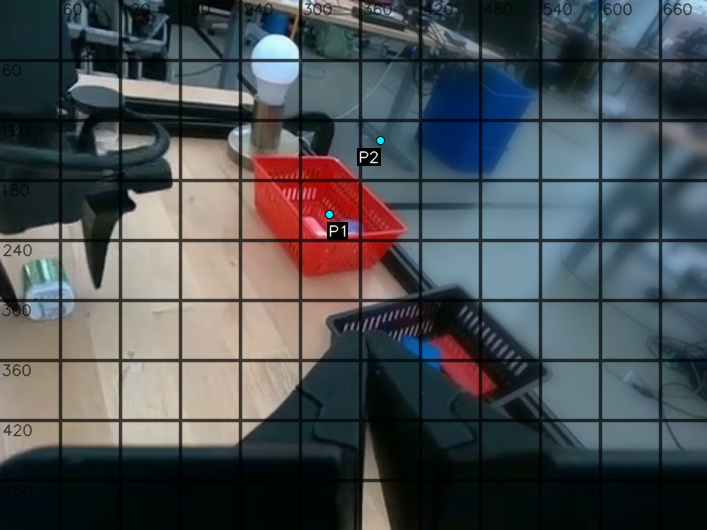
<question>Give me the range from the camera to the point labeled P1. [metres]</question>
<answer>0.568</answer>
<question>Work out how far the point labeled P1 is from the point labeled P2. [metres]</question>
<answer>2.717</answer>
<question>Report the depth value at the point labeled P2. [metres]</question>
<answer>3.169</answer>
